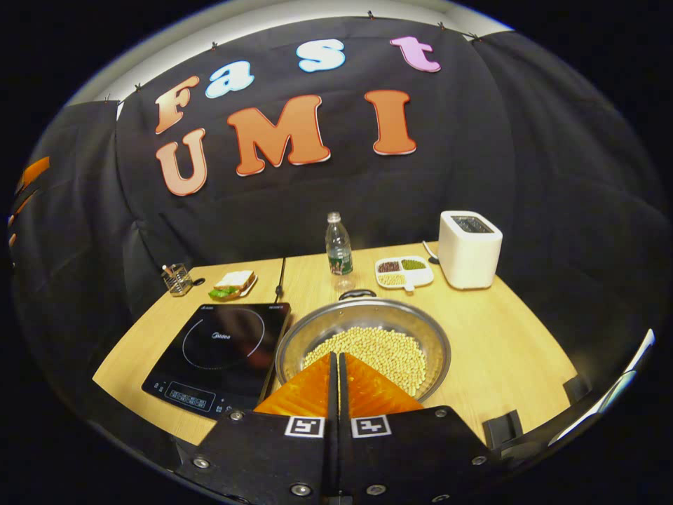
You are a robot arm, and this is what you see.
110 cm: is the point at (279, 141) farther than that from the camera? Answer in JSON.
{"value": false}
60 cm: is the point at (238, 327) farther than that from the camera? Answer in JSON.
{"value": false}
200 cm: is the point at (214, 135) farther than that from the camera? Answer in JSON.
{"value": false}
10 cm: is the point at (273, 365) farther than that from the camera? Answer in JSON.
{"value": true}
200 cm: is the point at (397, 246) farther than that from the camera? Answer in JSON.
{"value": false}
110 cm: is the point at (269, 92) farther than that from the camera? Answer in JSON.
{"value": false}
